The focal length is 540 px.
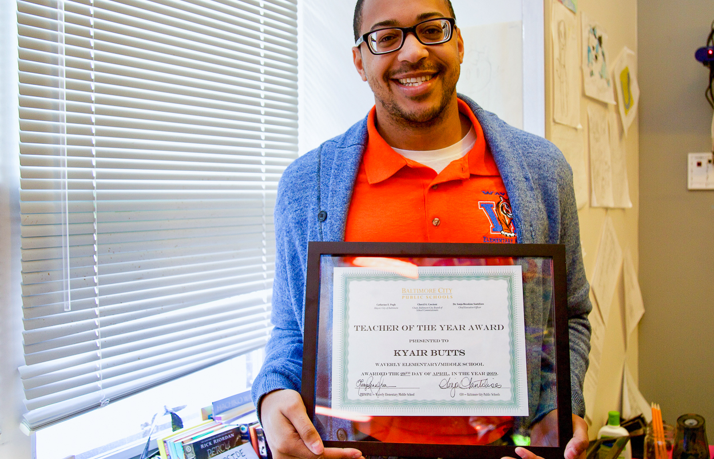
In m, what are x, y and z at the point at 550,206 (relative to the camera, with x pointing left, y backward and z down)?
(-0.39, -1.09, -0.05)

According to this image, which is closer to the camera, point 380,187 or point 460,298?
point 460,298

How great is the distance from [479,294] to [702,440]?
1.26m

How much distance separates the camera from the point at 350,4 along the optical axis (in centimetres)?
197

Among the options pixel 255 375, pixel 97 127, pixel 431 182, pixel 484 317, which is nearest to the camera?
pixel 484 317

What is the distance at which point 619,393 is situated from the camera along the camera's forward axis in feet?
7.45

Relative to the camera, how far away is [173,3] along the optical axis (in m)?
1.55

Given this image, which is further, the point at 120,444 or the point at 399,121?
the point at 120,444

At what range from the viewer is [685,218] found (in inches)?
96.7

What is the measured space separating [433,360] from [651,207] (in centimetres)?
213

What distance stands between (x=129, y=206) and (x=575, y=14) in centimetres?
150

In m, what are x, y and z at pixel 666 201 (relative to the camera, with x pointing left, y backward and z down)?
(-1.43, -2.50, -0.13)

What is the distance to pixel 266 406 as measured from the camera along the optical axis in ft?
3.17

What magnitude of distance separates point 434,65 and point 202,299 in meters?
0.98

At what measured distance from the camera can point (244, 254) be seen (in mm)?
1802

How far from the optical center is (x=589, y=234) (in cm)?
184

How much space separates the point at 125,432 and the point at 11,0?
1126mm

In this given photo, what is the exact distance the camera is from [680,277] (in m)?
2.47

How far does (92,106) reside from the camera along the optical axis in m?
1.34

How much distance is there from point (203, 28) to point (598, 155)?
1.43m

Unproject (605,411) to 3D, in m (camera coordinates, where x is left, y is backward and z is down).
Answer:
(-0.94, -2.04, 0.68)

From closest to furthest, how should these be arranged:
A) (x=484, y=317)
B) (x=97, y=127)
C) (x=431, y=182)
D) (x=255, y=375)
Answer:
(x=484, y=317) < (x=431, y=182) < (x=97, y=127) < (x=255, y=375)

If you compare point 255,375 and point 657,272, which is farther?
point 657,272
